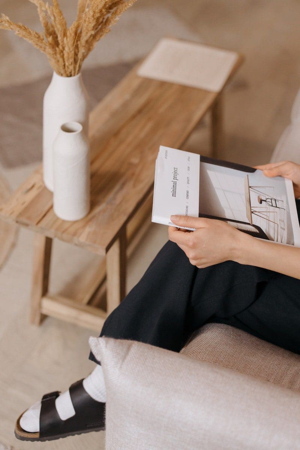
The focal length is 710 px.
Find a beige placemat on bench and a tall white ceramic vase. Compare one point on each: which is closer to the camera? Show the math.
Beige placemat on bench: at (189, 65), depth ~ 222.0 cm
Tall white ceramic vase: at (61, 112), depth ~ 160.2 cm
Depths: 160.2 < 222.0
Answer: tall white ceramic vase
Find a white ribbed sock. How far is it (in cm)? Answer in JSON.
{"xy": [66, 402], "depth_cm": 160.1}
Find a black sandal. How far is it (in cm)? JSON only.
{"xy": [70, 425], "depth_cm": 161.9}
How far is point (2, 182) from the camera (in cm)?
241.4
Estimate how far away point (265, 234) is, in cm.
145.2
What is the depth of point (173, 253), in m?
1.54
